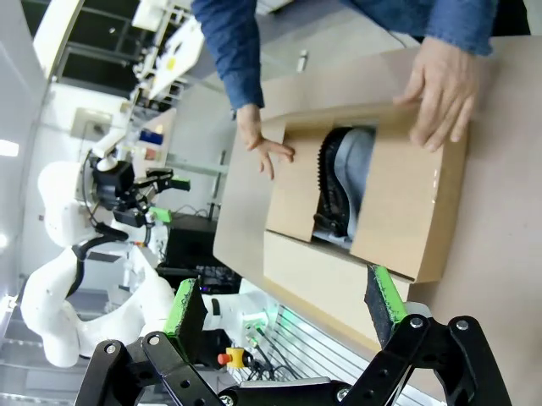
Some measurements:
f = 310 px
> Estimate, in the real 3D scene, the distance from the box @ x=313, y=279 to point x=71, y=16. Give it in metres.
5.83
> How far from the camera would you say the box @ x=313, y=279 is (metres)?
0.52
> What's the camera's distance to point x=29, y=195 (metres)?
4.14
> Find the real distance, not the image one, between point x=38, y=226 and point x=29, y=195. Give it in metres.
0.56
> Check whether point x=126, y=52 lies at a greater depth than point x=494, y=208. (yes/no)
yes
